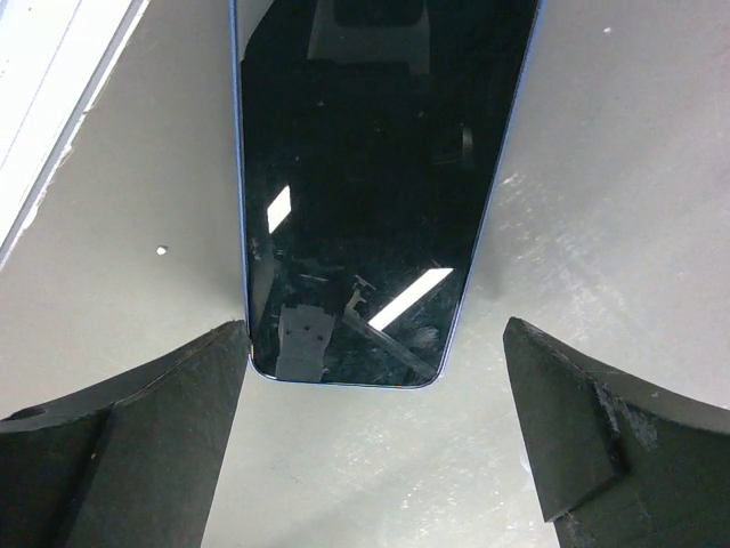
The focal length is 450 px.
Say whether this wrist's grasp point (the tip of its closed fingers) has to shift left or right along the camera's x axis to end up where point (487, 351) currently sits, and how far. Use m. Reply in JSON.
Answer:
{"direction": "right", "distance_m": 0.044}

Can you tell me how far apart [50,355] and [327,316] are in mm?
114

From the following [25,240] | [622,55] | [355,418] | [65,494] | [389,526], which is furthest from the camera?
[389,526]

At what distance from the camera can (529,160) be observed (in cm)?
12.9

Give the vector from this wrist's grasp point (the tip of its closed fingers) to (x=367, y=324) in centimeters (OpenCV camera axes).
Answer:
(-0.2, -0.2, 0.5)

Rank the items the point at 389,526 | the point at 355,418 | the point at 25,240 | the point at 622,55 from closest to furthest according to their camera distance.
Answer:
1. the point at 622,55
2. the point at 25,240
3. the point at 355,418
4. the point at 389,526

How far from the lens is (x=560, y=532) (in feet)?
0.34

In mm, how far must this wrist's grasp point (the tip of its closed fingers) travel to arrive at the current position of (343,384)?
32

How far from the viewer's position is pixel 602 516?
0.08 m

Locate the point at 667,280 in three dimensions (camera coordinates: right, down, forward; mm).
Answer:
(104, 2, 155)

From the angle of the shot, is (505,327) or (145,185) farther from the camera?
(505,327)

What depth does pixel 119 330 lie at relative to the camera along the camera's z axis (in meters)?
0.17

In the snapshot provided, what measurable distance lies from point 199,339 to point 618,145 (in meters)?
0.13

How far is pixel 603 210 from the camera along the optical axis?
13.9 centimetres

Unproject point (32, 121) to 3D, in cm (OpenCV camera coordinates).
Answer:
(-9.4, -4.2, 12.2)

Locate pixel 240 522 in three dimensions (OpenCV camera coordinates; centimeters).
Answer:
(-7.4, 14.0, 25.0)

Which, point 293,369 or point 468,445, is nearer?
point 293,369

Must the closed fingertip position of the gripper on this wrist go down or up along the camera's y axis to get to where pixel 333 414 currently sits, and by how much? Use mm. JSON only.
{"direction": "down", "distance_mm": 42}

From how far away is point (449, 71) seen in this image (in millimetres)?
110

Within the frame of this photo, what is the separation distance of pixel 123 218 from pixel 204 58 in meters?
0.06

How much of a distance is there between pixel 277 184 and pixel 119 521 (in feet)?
0.28

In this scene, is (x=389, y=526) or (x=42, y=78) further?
(x=389, y=526)

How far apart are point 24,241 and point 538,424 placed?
0.17 metres

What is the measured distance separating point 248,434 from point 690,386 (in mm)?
194

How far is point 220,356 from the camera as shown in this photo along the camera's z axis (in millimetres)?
125

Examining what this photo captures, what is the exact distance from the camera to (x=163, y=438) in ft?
0.30

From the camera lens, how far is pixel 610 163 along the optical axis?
130mm
